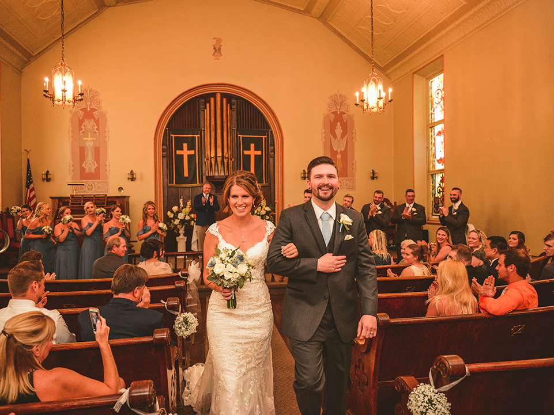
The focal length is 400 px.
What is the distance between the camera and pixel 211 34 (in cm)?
1016

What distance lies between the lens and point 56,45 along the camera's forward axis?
952 centimetres

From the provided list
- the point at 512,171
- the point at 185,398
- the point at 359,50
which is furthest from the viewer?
the point at 359,50

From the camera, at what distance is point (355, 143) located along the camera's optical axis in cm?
1085

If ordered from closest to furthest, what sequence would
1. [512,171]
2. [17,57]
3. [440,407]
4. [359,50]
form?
[440,407], [512,171], [17,57], [359,50]

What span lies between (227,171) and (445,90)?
5395mm

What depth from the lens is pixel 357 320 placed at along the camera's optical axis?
248 cm

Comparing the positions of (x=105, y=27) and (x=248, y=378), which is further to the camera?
(x=105, y=27)

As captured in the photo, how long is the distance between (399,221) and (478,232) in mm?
2826

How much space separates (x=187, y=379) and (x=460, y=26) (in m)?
7.99

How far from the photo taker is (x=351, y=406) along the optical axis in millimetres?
3169

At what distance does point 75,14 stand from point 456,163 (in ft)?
29.7

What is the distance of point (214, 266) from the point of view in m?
2.54

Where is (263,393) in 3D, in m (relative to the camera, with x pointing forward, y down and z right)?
(2.92, 1.35, -0.10)

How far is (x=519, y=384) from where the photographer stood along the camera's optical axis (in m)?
1.99

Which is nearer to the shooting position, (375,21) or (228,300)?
(228,300)

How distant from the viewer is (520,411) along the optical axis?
2.07m

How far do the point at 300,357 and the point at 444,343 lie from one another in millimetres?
1017

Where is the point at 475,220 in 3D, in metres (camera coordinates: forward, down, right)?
(7.79, 0.24, 3.80)

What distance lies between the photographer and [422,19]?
8.38 meters

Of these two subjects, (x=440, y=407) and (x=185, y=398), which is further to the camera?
(x=185, y=398)

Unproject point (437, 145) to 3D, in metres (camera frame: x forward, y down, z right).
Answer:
(9.55, -1.45, 3.78)

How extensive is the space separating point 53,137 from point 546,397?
34.1 ft
